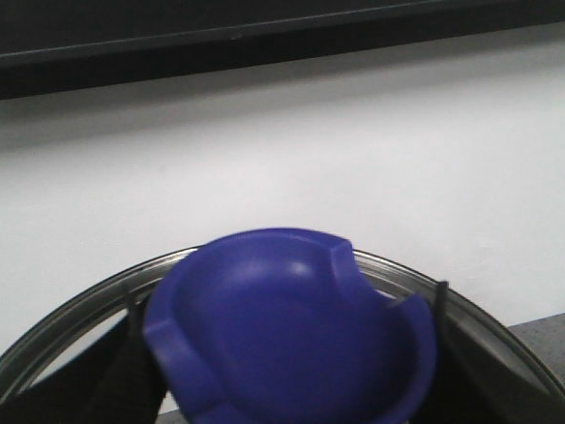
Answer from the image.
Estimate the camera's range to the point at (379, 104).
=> 36.7 centimetres
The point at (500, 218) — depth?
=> 44.3 centimetres
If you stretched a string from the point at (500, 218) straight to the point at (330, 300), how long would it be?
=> 38.8 centimetres
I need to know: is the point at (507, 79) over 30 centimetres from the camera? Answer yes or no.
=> yes
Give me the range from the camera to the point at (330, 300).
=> 10.6 centimetres
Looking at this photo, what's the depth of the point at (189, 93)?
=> 33.4 centimetres
